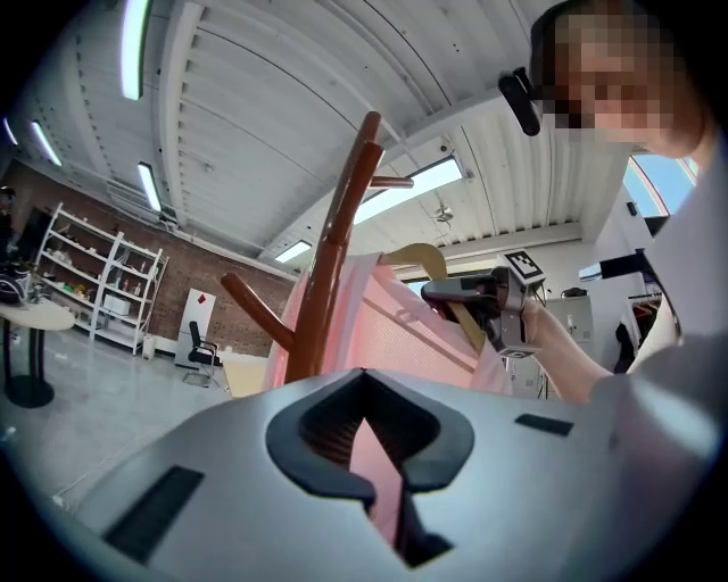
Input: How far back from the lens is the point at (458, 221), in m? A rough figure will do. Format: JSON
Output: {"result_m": 2.04}
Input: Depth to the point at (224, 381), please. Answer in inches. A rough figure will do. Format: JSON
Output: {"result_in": 94}
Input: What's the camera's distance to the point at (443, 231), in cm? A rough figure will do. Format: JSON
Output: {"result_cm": 232}
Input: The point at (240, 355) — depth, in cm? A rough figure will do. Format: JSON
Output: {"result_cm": 348}
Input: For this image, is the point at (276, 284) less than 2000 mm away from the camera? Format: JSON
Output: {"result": false}
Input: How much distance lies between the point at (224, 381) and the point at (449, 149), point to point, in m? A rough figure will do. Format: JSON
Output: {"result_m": 4.55}
